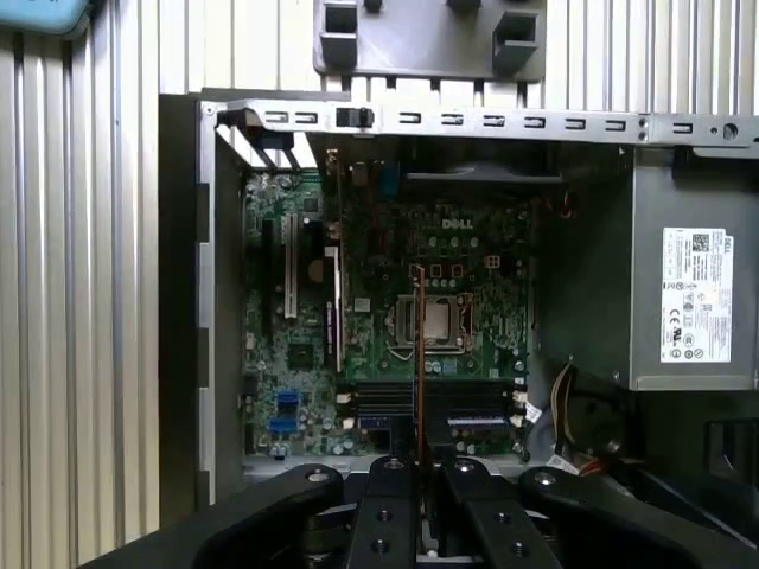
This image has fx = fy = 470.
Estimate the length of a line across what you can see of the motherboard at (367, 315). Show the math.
Physical size ~ 24.4 cm
Endpoints: (246, 313), (528, 318)
Size in the image = sqrt((528 - 246)**2 + (318 - 313)**2) = 282 px
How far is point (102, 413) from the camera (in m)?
0.409
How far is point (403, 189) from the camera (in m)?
0.298
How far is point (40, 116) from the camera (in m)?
0.399
